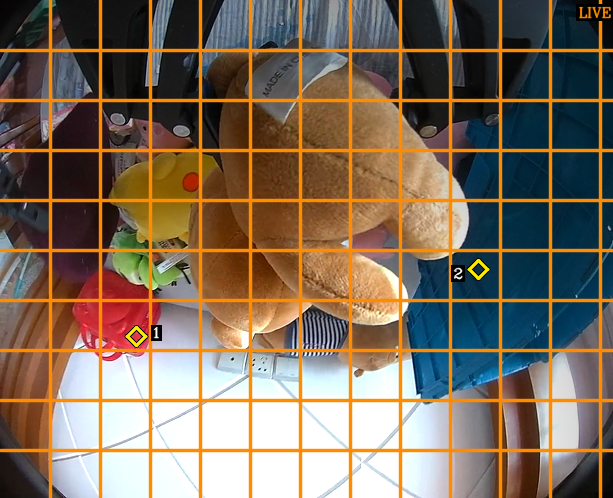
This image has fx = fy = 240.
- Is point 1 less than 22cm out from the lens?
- nope
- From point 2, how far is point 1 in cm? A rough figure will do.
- 80cm
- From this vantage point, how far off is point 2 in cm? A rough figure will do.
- 21cm
